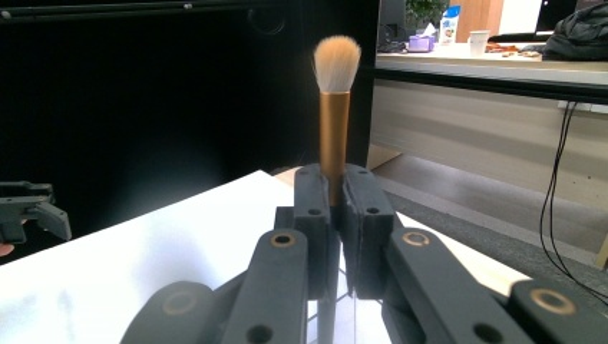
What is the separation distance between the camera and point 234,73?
1.322 m

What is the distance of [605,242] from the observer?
1141 millimetres

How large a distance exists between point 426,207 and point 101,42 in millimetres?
1555

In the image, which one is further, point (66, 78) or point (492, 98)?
point (492, 98)

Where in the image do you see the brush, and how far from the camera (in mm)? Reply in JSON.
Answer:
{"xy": [333, 108], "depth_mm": 88}

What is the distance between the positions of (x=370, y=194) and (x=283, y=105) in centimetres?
146.6

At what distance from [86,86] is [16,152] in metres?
0.292

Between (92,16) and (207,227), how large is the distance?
3.079 ft

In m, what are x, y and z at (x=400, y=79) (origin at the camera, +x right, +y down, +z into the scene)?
(0.342, -0.324, 1.085)

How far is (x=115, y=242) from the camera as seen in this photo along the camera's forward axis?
17.58 inches

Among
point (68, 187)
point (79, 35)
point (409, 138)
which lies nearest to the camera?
point (79, 35)

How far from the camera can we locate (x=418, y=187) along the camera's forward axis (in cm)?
176.3

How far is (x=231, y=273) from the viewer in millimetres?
375

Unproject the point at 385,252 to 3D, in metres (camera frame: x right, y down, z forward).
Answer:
(0.020, 0.020, 0.077)

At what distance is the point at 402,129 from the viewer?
1.599 m

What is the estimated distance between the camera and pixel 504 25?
2.140 meters

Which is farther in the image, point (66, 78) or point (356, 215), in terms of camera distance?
point (66, 78)

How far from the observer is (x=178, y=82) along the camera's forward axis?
47.16 inches
